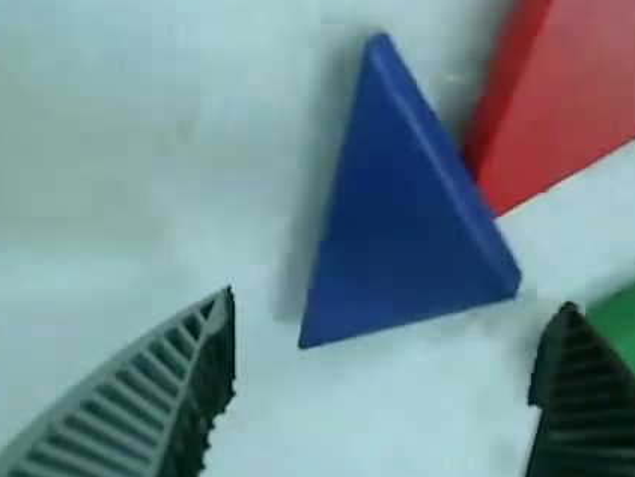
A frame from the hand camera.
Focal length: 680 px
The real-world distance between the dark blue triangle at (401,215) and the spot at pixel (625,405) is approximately 0.04 meters.
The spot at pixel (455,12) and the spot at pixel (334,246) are 0.04 meters apart.
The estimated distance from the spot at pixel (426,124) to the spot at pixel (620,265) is 0.07 meters.
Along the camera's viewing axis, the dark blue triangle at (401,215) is 0.11 meters out.
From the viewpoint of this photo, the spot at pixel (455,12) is 0.11 meters away.
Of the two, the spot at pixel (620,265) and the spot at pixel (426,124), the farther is the spot at pixel (620,265).
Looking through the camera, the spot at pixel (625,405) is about 0.10 meters away.
